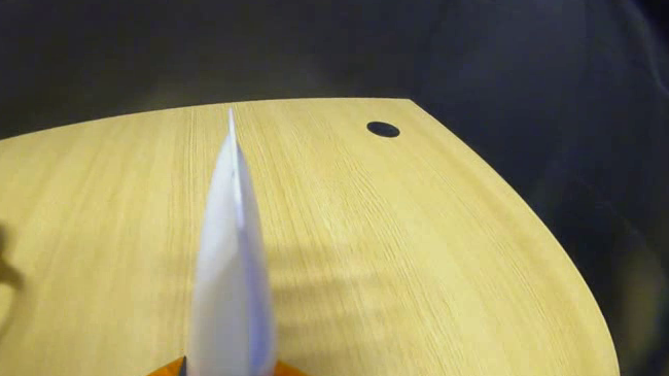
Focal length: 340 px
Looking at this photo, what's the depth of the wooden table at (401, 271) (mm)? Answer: Maybe 328 mm.
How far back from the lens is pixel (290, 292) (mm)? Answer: It's roughly 284 mm from the lens.
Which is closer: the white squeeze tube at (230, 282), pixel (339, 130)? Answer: Pretty sure it's the white squeeze tube at (230, 282).
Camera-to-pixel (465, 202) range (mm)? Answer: About 449 mm from the camera.
